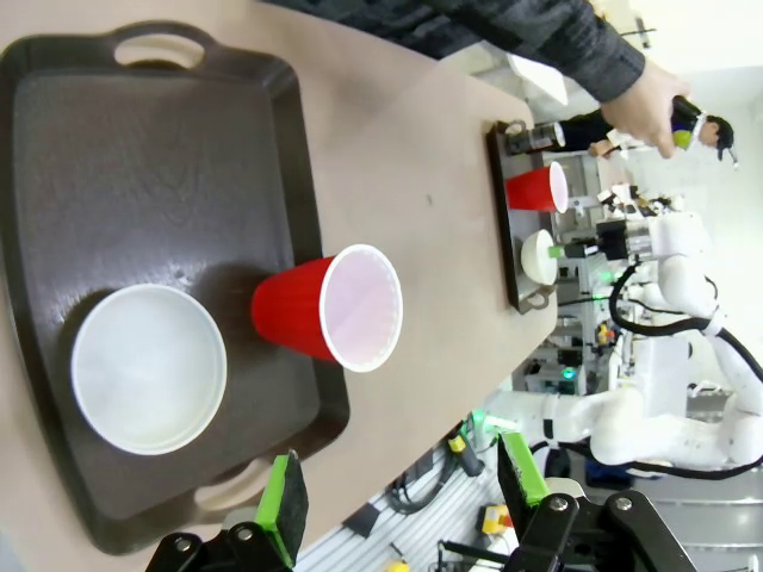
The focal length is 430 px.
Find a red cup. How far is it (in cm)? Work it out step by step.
Location: (539, 190)
Endpoints: (531, 170), (542, 212)
Apparent span = √((542 - 531)² + (212 - 170)²) = 43 px
Real span ≈ 8.5 cm
Distance from the camera = focal length × real span / apparent span = 430 × 8.5 / 43 = 85.0 cm
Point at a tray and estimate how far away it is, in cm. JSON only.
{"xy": [152, 172], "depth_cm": 30.0}
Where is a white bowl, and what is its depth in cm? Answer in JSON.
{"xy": [149, 364], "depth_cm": 29.2}
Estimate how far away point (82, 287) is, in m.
0.257
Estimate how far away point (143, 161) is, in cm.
29.4
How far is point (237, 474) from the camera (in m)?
0.353
